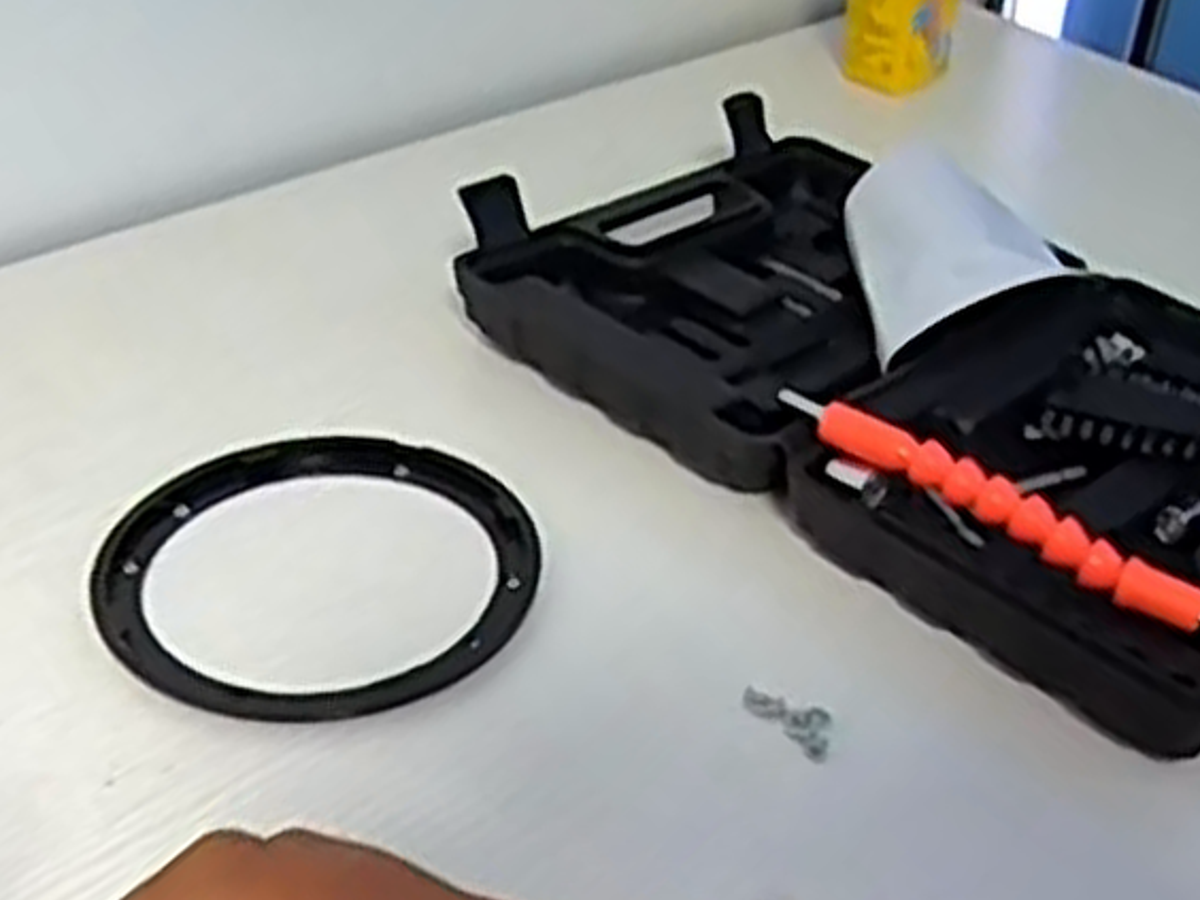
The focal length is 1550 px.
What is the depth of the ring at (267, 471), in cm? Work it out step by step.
Edges: (89, 572), (542, 572)
Physical size: about 14.5 cm
Apparent size = 542 - 89 = 453 px
Depth = focal length * physical size / apparent size = 1550 * 14.5 / 453 = 49.6 cm
